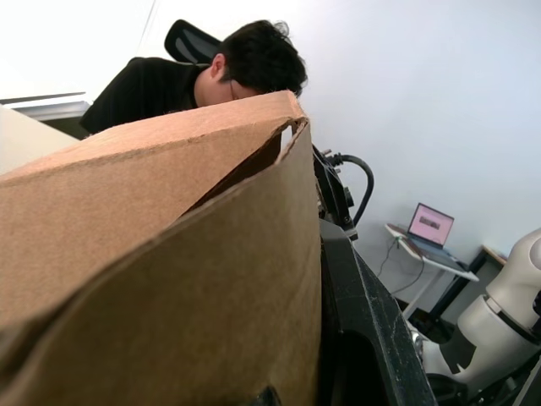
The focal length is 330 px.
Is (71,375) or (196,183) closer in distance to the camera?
(71,375)

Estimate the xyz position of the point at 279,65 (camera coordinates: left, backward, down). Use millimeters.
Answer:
(-22, -862, -355)

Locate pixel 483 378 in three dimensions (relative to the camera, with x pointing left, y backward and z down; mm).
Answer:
(-204, -316, 169)

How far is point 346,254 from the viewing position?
72mm

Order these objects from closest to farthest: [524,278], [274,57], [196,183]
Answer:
[196,183]
[524,278]
[274,57]

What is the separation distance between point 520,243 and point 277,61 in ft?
2.340

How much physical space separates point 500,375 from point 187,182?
379 millimetres

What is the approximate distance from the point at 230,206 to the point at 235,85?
2.861 ft

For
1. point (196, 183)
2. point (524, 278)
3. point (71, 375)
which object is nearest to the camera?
point (71, 375)

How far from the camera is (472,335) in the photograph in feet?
1.048

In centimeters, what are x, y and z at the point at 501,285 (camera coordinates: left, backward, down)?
(-22.3, -31.7, 8.0)

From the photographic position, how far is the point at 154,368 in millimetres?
44

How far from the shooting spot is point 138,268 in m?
0.044

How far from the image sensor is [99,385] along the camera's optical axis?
4.0 cm

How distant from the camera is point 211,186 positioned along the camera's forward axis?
6.4 centimetres

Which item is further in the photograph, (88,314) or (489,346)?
(489,346)

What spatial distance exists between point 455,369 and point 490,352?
1.58 inches

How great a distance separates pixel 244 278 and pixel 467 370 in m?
0.366

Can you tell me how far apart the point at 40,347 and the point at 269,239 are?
0.035 meters

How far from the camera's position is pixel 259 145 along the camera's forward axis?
0.212 feet

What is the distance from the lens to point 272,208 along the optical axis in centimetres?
6.0

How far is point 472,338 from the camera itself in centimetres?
32.0

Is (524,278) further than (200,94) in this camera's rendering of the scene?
No
